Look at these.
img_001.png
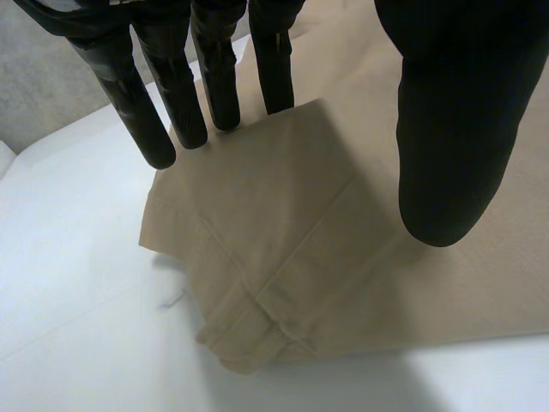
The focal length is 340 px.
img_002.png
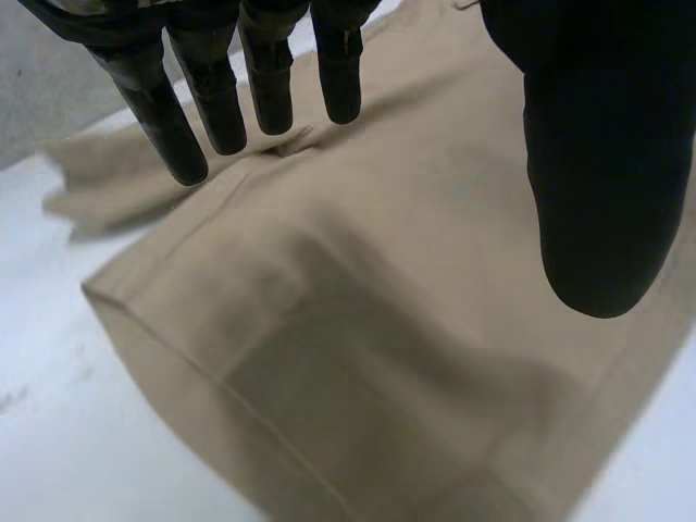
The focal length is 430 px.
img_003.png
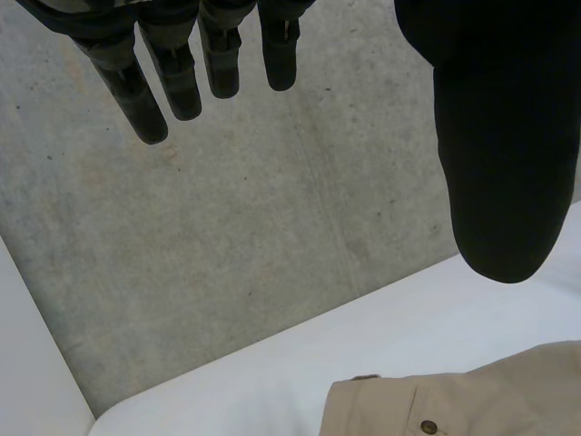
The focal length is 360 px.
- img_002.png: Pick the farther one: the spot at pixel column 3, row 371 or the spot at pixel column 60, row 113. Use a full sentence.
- Depth comparison of the spot at pixel column 3, row 371 and the spot at pixel column 60, row 113: the farther is the spot at pixel column 60, row 113.
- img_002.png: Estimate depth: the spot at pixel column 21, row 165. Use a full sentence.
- The spot at pixel column 21, row 165 has a depth from the camera of 0.628 m.
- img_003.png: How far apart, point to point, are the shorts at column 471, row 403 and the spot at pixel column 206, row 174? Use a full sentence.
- Going straight from the shorts at column 471, row 403 to the spot at pixel column 206, row 174 covers 0.540 m.
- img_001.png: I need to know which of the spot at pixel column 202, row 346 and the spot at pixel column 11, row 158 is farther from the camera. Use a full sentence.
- When the spot at pixel column 202, row 346 and the spot at pixel column 11, row 158 are compared by camera distance, the farther is the spot at pixel column 11, row 158.
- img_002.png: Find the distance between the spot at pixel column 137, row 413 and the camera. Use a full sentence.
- Seen from the camera, the spot at pixel column 137, row 413 lies at a depth of 0.206 m.
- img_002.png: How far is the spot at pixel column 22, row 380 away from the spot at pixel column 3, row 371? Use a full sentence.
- The spot at pixel column 22, row 380 and the spot at pixel column 3, row 371 sit about 0.022 m from each other.
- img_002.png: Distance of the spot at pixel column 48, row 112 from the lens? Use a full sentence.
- The spot at pixel column 48, row 112 is at a depth of 0.643 m.
